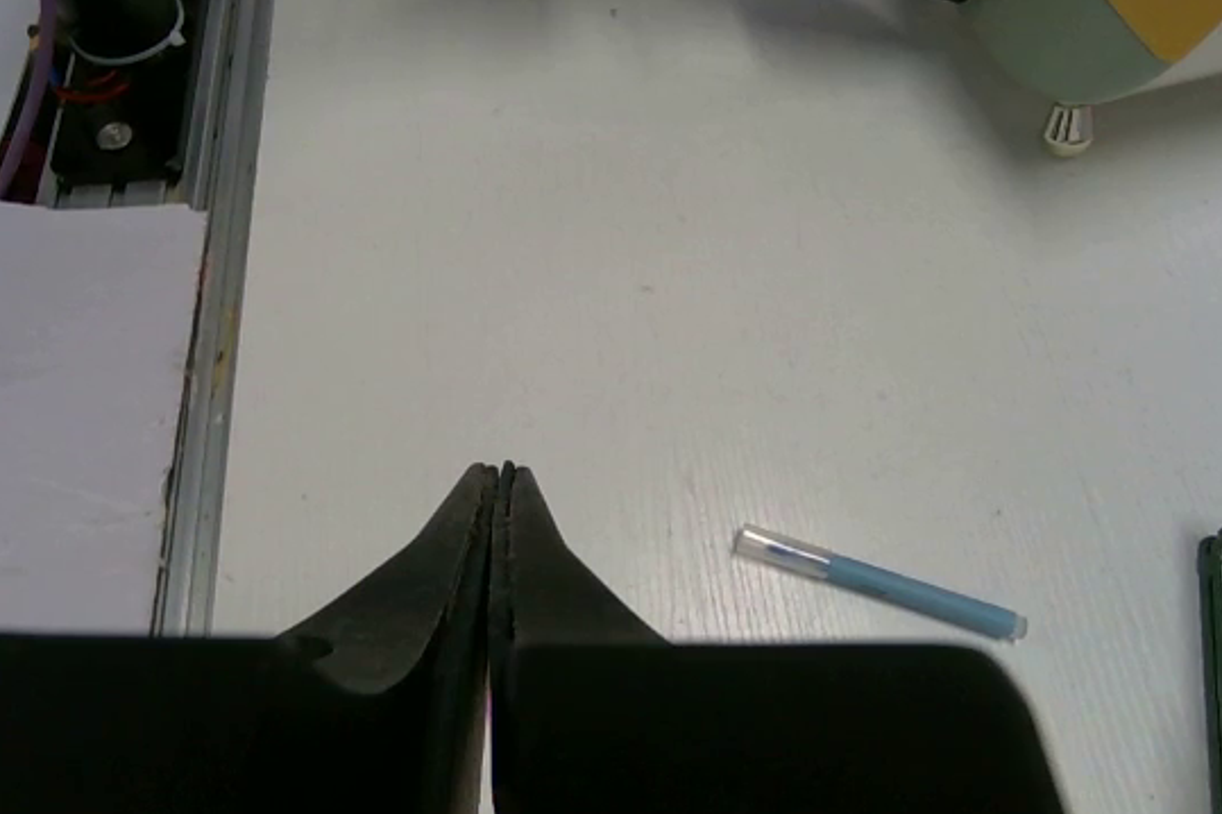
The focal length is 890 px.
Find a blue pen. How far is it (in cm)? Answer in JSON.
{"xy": [756, 545], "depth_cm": 37.7}
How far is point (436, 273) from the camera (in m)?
0.450
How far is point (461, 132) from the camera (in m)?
0.493
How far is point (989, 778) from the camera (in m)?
0.031
